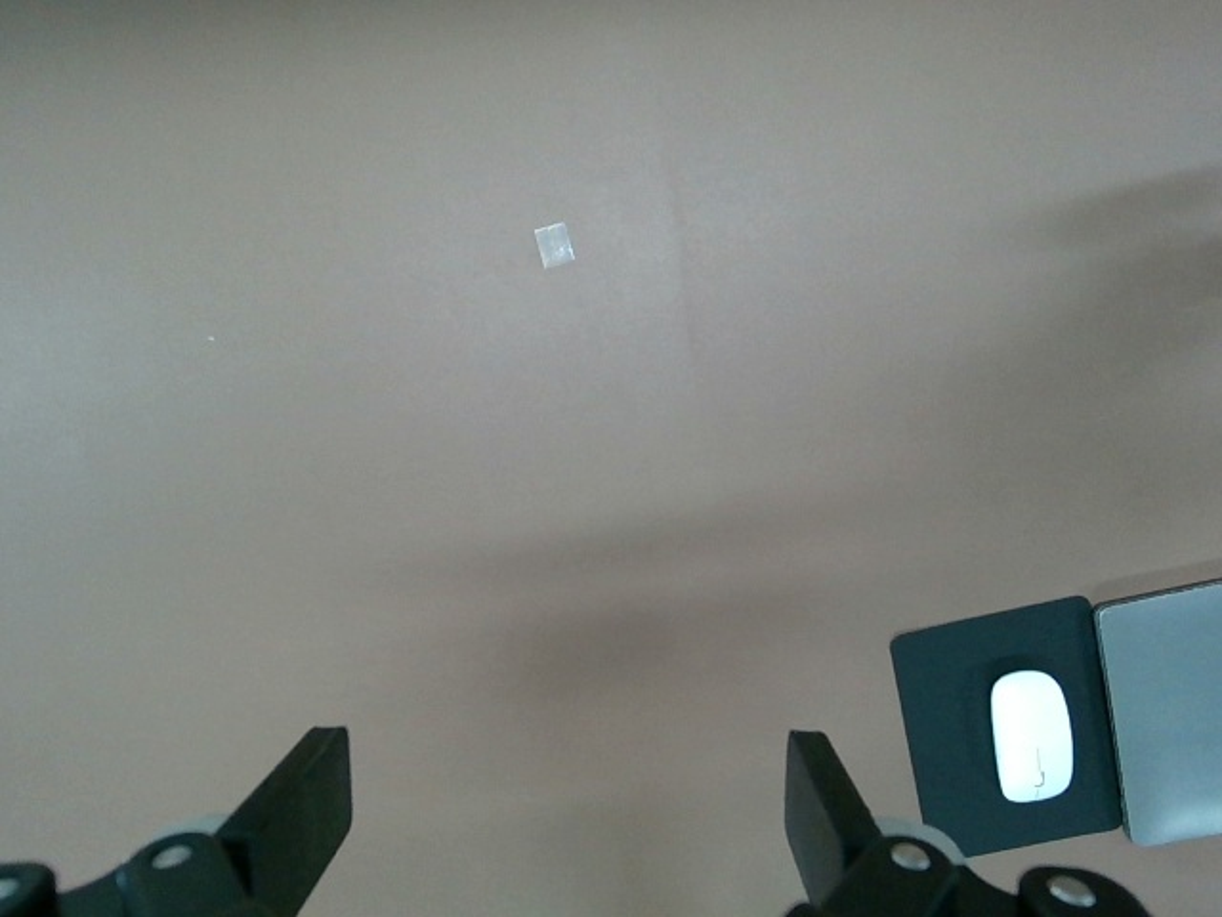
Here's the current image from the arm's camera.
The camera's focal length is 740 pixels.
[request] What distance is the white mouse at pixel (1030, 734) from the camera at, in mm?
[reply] roughly 592 mm
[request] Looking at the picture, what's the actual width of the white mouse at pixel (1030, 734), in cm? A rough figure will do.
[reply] roughly 6 cm
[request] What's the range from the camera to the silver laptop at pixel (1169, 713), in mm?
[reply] roughly 592 mm
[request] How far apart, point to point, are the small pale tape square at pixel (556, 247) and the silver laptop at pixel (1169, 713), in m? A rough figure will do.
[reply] roughly 0.61 m
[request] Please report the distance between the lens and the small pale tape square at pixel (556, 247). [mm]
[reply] roughly 561 mm
